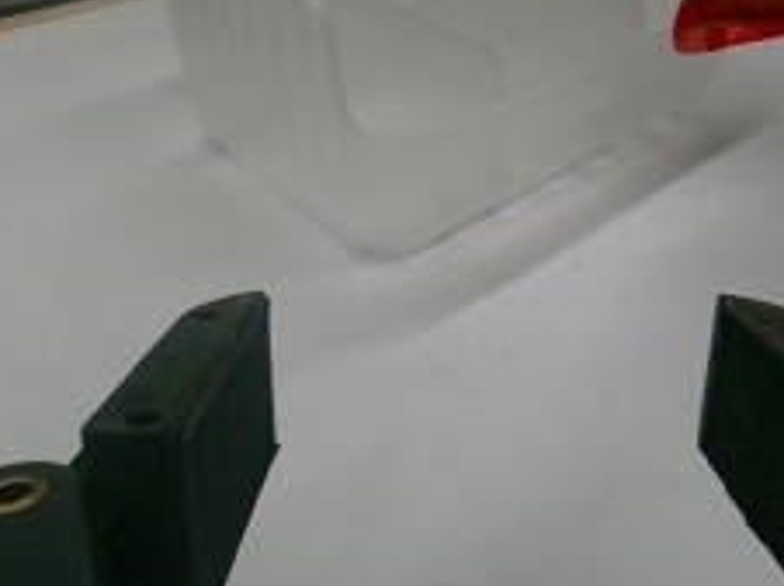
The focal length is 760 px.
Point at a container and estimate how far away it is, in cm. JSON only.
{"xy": [424, 29], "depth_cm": 26.7}
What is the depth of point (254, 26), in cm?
23.4
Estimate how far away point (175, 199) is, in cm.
29.0
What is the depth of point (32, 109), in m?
0.336
